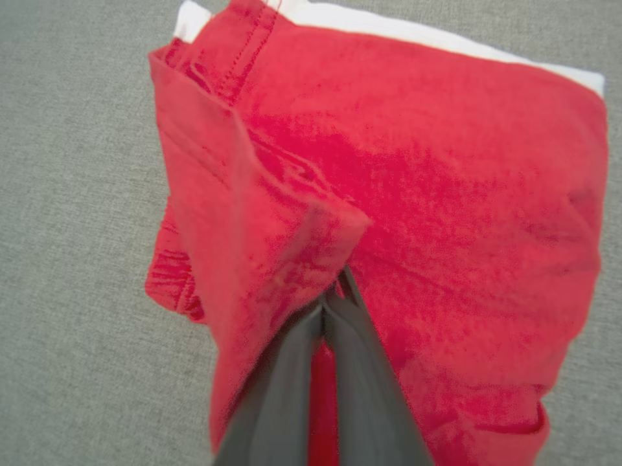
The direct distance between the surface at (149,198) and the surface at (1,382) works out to twelve centimetres.
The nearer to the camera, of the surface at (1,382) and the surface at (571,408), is the surface at (571,408).
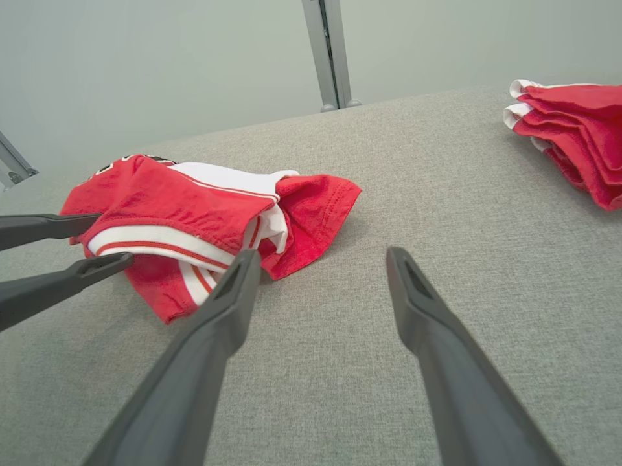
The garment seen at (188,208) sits twenty-one centimetres from the camera.
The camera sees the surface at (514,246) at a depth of twenty-two centimetres.
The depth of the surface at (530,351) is eighteen centimetres.
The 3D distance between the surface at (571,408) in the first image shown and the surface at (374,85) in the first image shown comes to fourteen centimetres.
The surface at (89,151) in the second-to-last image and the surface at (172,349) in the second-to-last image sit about twelve centimetres from each other.
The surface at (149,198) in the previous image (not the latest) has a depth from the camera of sixteen centimetres.
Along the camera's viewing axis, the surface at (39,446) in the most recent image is twenty-one centimetres out.
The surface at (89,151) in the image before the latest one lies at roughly eighteen centimetres from the camera.
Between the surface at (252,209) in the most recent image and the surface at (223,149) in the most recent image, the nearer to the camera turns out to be the surface at (252,209) in the most recent image.
